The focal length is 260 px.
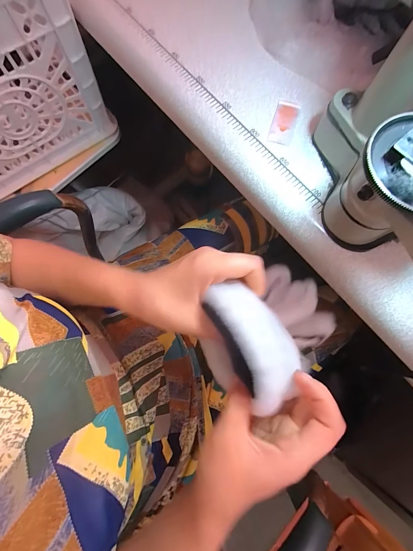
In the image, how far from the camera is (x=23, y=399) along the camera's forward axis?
18.7 centimetres

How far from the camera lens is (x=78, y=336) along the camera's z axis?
25.7 cm

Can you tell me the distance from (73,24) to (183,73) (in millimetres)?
205

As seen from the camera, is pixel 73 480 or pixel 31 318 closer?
pixel 73 480

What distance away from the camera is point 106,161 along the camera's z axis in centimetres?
89.5

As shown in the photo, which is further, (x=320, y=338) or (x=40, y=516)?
(x=320, y=338)

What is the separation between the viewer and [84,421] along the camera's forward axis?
21.9 centimetres

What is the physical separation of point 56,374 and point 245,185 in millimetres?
272

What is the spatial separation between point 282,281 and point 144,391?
0.209m

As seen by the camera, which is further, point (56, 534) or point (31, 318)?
point (31, 318)

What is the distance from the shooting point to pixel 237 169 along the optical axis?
309 mm

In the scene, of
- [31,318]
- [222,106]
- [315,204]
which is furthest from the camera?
[222,106]

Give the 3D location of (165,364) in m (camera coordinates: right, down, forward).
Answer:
(-0.053, 0.115, 0.340)

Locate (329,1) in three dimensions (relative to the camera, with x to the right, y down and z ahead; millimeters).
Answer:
(143, -319, 304)

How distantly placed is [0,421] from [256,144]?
33.9 cm

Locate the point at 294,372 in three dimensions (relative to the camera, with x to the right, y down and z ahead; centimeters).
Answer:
(6.6, 7.2, 19.4)

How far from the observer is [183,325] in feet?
0.714

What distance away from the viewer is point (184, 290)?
208 mm

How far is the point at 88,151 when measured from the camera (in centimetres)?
55.8

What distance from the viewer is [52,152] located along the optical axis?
1.743ft

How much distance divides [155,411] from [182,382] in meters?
0.053

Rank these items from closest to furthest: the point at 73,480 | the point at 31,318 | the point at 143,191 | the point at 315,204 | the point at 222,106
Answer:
the point at 73,480, the point at 31,318, the point at 315,204, the point at 222,106, the point at 143,191

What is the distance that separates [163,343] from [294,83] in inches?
14.47
